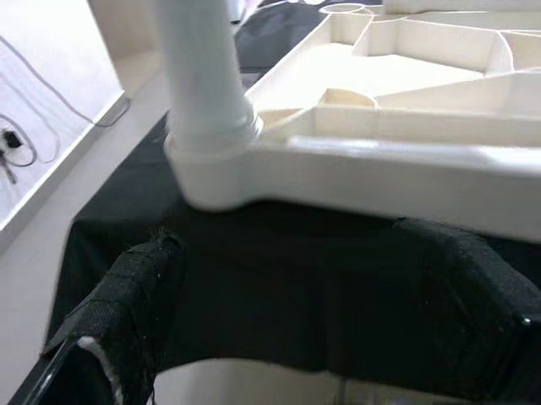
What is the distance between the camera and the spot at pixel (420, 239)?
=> It's roughly 3.6 in from the lens.
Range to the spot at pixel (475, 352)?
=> I'd estimate 2.7 in.
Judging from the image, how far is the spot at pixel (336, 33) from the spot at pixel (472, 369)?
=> 16.0 in
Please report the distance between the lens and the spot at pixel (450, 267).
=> It's about 3.1 in away.
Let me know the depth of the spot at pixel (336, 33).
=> Estimated at 15.7 in.
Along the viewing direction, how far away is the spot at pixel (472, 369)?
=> Around 2.7 in.
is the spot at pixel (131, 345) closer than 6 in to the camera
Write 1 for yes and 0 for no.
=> 1
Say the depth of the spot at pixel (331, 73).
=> Roughly 12.9 in from the viewpoint.
